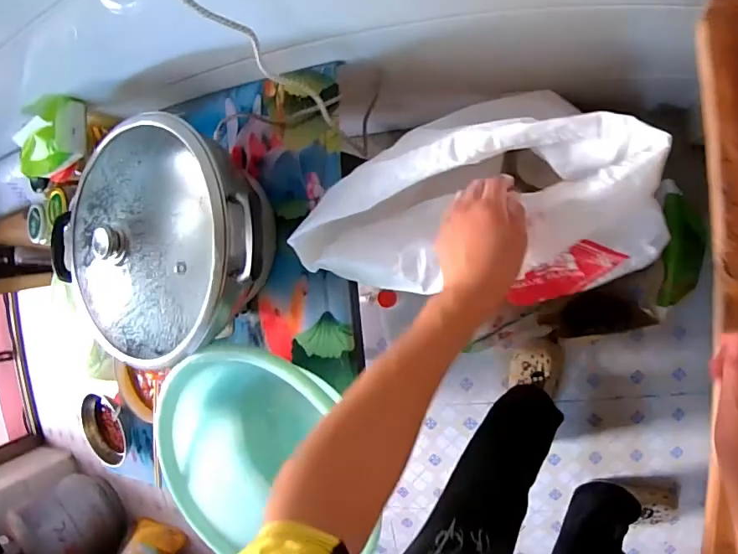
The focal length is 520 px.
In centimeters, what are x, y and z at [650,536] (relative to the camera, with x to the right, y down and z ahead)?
(65.4, 65.6, 101.8)

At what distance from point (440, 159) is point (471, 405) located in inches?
32.19

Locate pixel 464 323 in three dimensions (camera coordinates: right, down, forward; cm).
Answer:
(7.7, 3.7, 41.0)

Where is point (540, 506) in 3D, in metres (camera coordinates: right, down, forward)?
(0.398, 0.577, 1.141)

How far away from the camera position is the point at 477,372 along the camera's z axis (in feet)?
3.875

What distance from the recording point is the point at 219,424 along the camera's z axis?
0.783 metres

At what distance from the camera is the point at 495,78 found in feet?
2.760

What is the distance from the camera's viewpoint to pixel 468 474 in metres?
0.787

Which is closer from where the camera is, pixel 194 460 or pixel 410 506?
pixel 194 460

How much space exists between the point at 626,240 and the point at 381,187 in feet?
0.945

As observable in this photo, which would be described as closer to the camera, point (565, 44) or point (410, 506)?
point (565, 44)

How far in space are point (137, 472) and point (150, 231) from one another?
66.4 cm

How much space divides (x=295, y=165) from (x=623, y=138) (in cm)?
45.3

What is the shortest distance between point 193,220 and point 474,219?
316mm

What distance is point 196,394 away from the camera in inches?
29.11

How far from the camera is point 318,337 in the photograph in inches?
29.15

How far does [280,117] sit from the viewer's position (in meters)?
0.734

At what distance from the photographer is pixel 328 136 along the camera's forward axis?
2.344ft

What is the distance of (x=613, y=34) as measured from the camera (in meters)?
0.715

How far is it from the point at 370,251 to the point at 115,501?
1.776 metres
